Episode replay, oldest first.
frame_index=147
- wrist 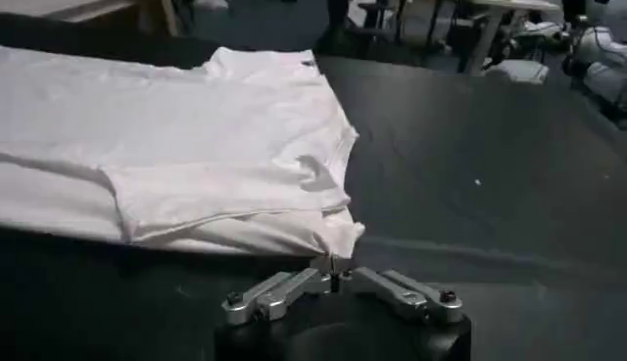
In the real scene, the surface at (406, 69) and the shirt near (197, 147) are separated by 44 cm, point to point.
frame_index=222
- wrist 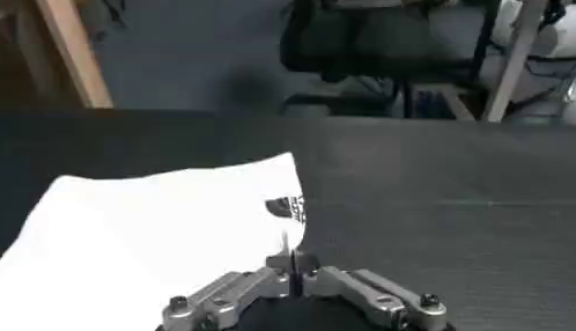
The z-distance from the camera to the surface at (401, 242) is 23 cm.
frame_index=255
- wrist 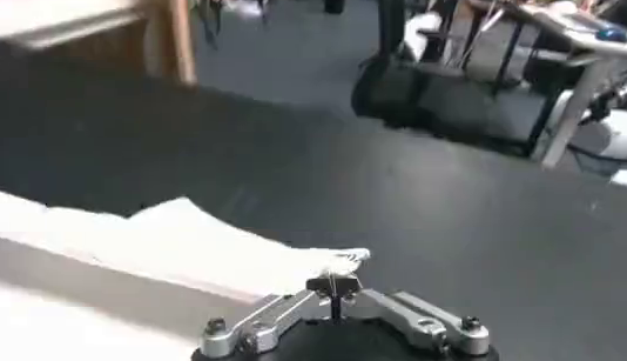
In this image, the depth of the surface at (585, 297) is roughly 31 cm.
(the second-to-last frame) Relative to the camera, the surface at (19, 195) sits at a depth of 25 cm.
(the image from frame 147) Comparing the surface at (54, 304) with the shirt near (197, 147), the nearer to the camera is the surface at (54, 304).
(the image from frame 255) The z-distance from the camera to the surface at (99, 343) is 23 cm.
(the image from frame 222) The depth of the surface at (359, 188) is 26 cm.
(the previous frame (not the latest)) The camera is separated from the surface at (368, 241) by 23 cm.
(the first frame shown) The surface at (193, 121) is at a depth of 38 cm.
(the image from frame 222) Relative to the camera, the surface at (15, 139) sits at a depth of 31 cm.
